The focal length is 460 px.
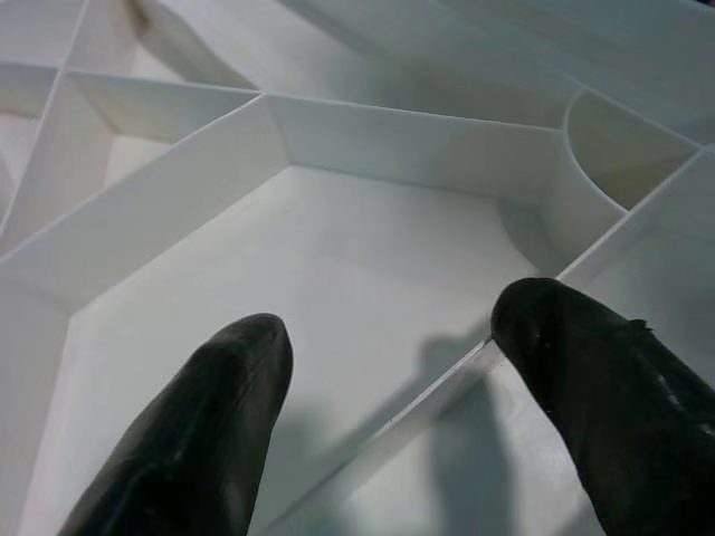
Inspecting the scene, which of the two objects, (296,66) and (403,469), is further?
(296,66)

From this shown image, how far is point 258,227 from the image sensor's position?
17.6cm

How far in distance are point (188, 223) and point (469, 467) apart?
0.13 meters

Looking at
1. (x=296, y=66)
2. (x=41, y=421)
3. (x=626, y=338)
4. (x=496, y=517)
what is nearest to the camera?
(x=626, y=338)

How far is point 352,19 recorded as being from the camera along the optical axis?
204 mm

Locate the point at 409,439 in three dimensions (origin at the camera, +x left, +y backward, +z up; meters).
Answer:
(-0.013, -0.125, -0.048)

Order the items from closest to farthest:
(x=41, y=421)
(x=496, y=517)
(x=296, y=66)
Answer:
(x=496, y=517) → (x=41, y=421) → (x=296, y=66)

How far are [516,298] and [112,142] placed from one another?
0.19 metres

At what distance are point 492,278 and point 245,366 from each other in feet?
0.32

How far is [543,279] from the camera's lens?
0.09 m

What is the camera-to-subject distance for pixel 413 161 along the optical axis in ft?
0.56

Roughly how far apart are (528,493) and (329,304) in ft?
0.26

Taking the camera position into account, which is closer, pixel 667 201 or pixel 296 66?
pixel 667 201

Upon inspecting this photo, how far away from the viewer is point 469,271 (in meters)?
0.15

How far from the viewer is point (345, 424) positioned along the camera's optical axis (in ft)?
0.42

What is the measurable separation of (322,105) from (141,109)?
8.6cm

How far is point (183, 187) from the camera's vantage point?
6.59 inches

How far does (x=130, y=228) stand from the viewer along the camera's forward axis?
164 millimetres

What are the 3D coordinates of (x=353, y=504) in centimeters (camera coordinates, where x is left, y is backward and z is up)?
(0.3, -12.0, -6.4)

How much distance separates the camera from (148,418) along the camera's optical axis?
0.06 metres

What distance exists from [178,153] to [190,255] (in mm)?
39

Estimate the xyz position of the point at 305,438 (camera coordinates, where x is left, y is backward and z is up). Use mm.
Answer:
(17, -129, -49)
